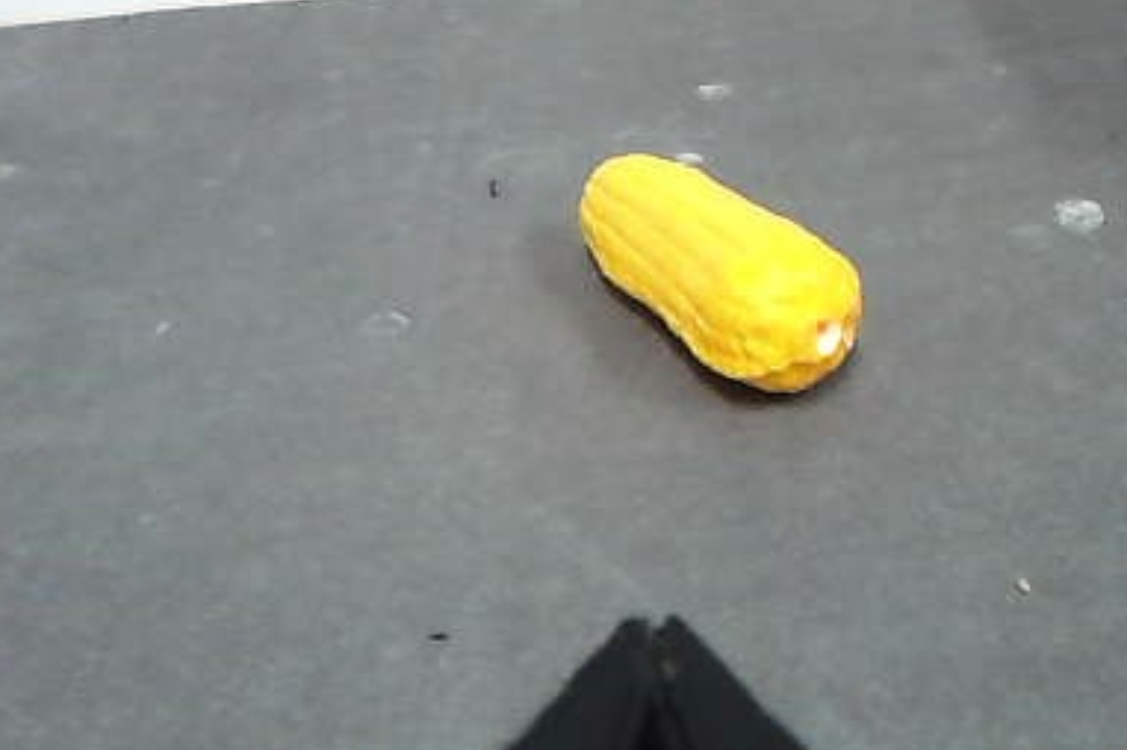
the yellow corn cob at x=718, y=267 width (real):
46 mm
the yellow corn cob at x=718, y=267 depth:
364 mm
